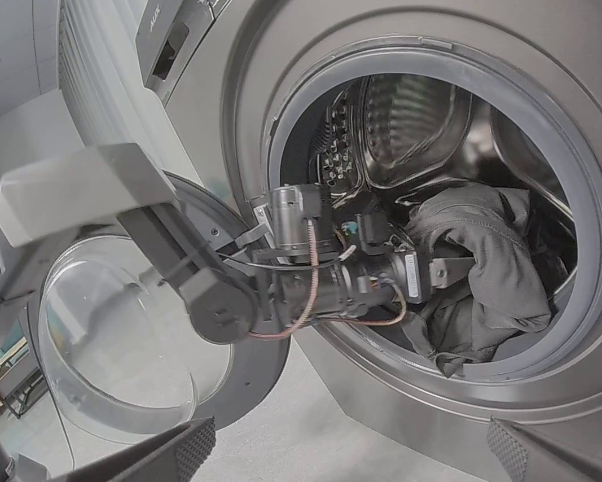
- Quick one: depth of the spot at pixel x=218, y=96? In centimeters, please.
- 29.5 centimeters
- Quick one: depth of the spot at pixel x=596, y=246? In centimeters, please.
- 11.7 centimeters
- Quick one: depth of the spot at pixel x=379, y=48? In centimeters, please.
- 16.3 centimeters
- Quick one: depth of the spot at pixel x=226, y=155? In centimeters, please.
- 34.6 centimeters
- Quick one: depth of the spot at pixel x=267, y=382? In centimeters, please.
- 42.1 centimeters
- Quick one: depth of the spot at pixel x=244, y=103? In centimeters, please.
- 28.3 centimeters
